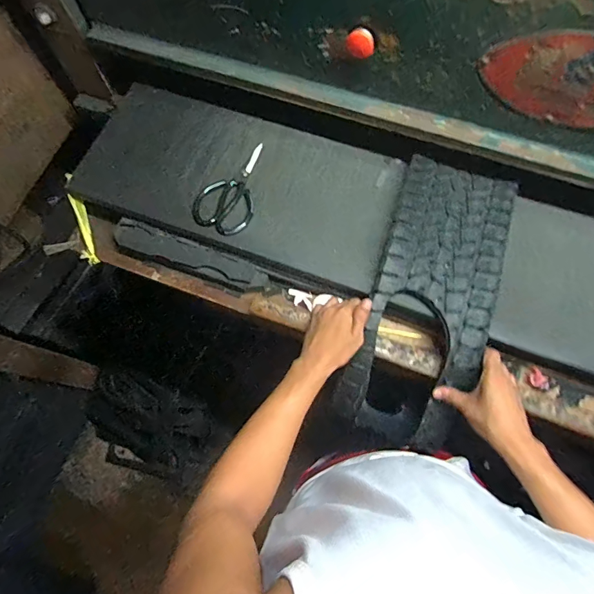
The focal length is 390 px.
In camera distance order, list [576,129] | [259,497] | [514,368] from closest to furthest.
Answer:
[259,497], [576,129], [514,368]

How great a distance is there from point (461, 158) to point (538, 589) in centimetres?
60.7

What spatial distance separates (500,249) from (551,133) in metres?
0.179

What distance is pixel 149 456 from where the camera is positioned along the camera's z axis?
4.737ft

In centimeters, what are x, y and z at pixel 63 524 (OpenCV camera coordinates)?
(-74.9, 73.0, 126.5)

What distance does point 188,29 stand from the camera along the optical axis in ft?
2.144

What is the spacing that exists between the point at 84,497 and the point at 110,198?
3.692 feet

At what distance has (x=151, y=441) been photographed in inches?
57.17

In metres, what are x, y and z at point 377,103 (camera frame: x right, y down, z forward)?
(0.132, -0.316, 0.643)

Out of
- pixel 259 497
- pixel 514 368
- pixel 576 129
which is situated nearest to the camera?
pixel 259 497

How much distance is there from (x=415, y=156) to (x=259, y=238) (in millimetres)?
312

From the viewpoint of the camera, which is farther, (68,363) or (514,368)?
(68,363)

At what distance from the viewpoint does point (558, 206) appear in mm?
668

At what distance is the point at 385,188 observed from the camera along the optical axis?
0.707 meters

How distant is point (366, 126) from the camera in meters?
0.684

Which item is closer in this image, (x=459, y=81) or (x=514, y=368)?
(x=459, y=81)

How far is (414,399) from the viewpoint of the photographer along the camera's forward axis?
0.791 metres

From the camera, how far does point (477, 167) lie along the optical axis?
2.171 feet

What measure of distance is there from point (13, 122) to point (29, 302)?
0.577 m

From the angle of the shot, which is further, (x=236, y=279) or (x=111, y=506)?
(x=111, y=506)

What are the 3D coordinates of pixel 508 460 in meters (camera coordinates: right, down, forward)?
(0.273, 0.211, 0.509)

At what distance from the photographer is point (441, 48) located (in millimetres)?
540

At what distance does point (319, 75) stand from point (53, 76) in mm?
671
